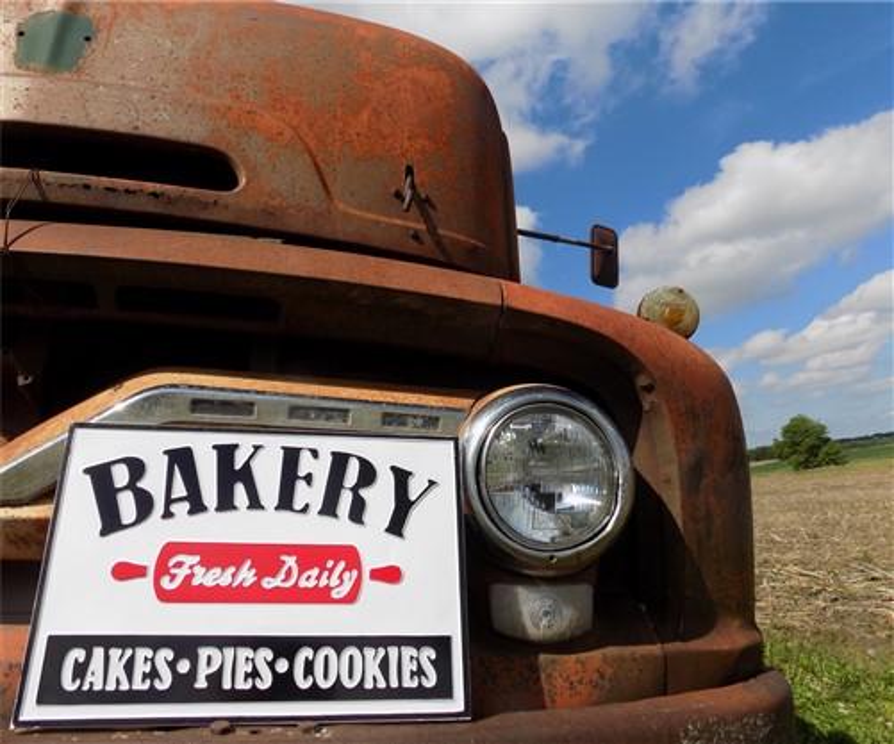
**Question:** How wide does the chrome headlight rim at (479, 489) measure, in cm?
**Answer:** 21.7 cm

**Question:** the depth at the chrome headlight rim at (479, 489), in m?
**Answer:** 1.397 m

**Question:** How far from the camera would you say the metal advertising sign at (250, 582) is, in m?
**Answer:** 1.284 m

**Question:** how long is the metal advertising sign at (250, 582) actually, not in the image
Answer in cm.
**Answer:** 43.1 cm

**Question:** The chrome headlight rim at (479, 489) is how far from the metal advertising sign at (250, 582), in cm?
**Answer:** 27.4 cm

